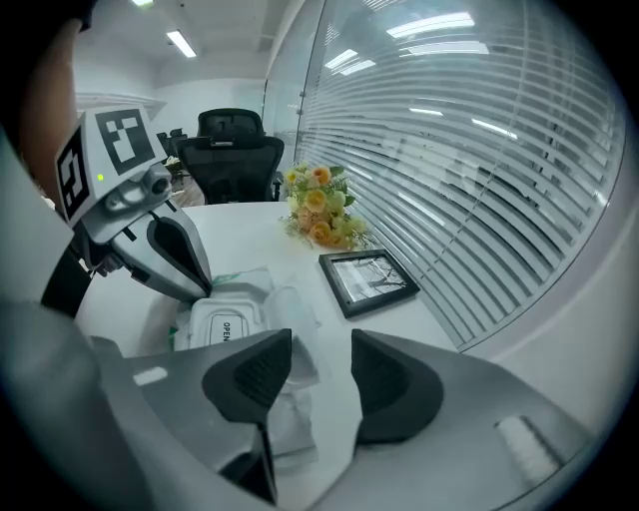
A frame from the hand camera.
For this image, determine the depth of the black office chair at (235, 150). No need to be exact.
Answer:
57 centimetres
the depth at the wet wipes pack at (225, 324)? No need to be exact.
Answer:
12 centimetres
Between point (216, 182) and point (448, 211), which is further from where the shot was taken?
Answer:
Point (216, 182)
Let me know the depth of point (406, 370). No need to be exact.
Answer:
6 centimetres
Let me know the depth of point (247, 250). No need to be exact.
Answer:
26 centimetres
Along the viewing direction, how far away is point (359, 288)? No need to be exact.
Answer:
23 centimetres
What's the distance between the black office chair at (235, 150) and the wet wipes pack at (225, 324)? No need to be exact.
Answer:
78 centimetres
Find which of point (281, 187) and point (226, 299) lies farther from the camera.
Answer:
Point (281, 187)
